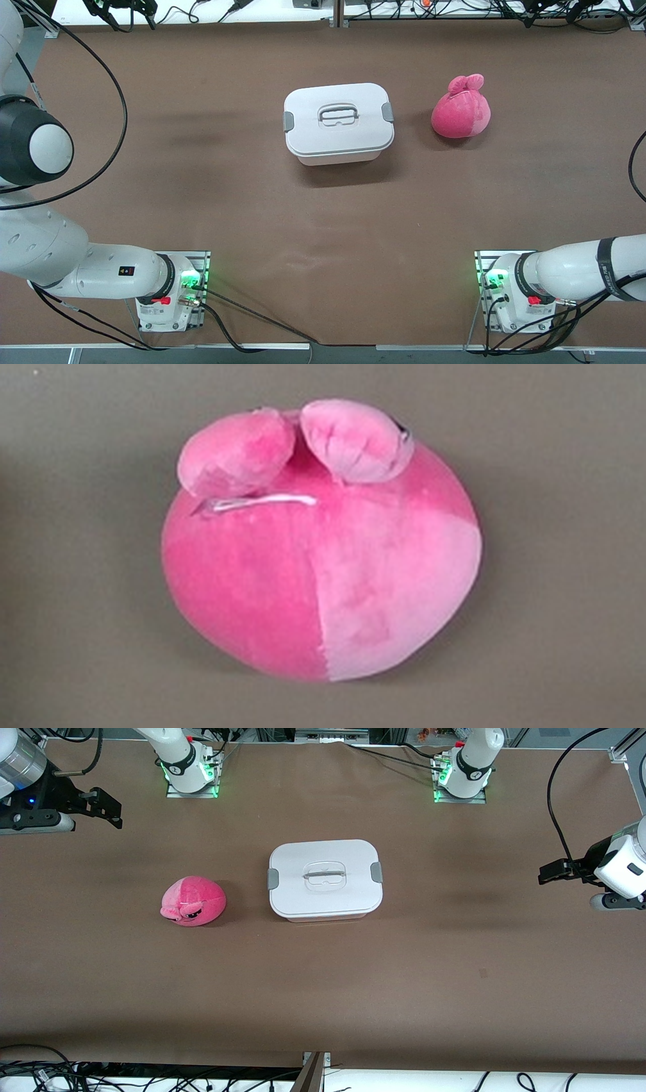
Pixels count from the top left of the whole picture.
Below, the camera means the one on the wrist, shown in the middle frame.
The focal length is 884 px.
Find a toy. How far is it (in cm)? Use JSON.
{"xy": [326, 551], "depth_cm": 46.0}
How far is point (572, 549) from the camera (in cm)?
60.0
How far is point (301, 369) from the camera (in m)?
0.575
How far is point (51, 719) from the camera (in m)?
0.621
